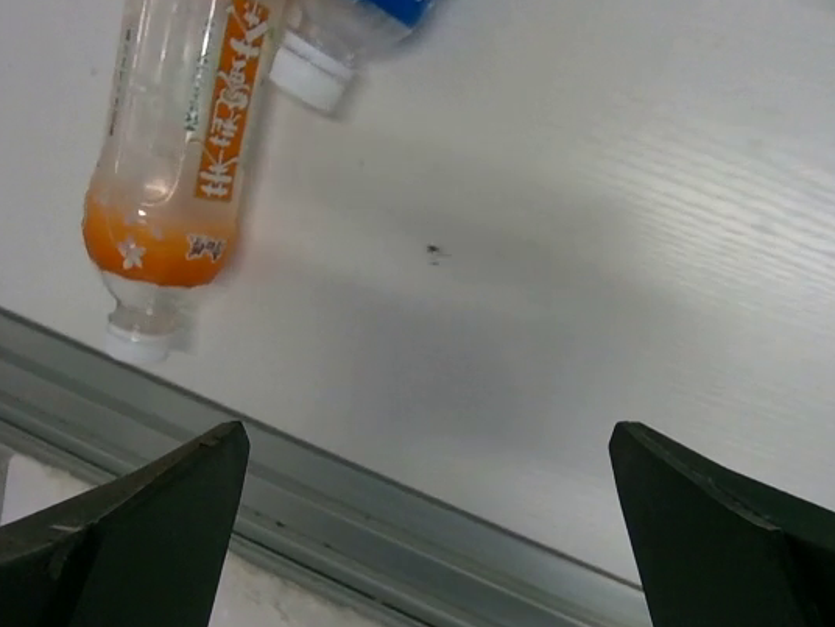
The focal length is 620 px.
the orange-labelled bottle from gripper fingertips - 18.0cm
